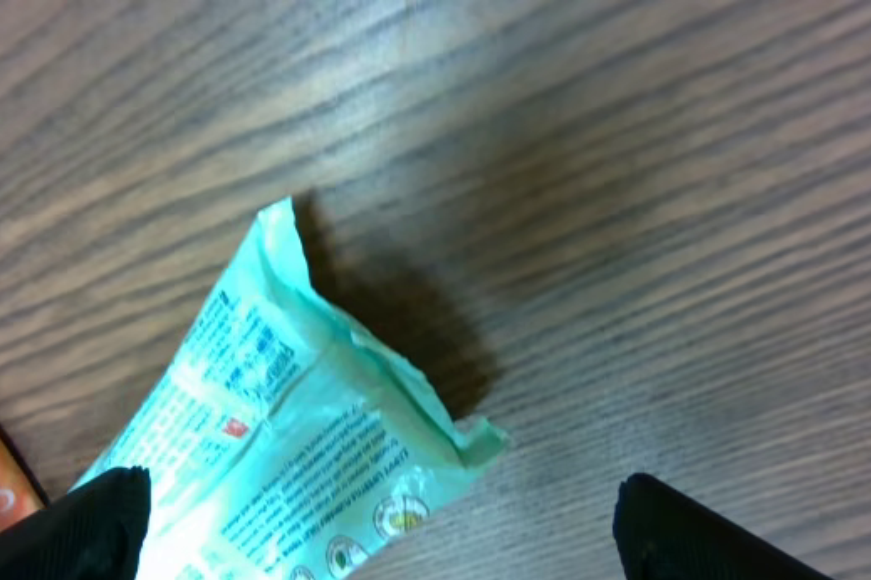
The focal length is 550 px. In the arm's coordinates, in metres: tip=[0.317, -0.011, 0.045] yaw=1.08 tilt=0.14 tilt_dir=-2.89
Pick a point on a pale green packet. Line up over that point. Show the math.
Pale green packet: at (294, 438)
Spot straight below the gripper: (396, 421)
Offset right in the picture ~ -0.023 m
Offset up in the picture ~ -0.008 m
Picture right, in the arm's axes = (cos(yaw), sin(yaw)) = (cos(1.08), sin(1.08)) = (0.471, 0.882)
Picture up, in the arm's axes = (-sin(yaw), cos(yaw)) = (-0.882, 0.471)
Move = offset right * picture right + offset up * picture up = -0.023 * (0.471, 0.882) + (-0.008) * (-0.882, 0.471) = (-0.004, -0.024) m
Target = tip + move = (0.317, -0.011) + (-0.004, -0.024) = (0.313, -0.035) m
Distance to move = sqrt((-0.004)**2 + (-0.024)**2) = 0.024 m
Lined up before the move (within 0.02 m)? 0.024 >= 0.02, so no
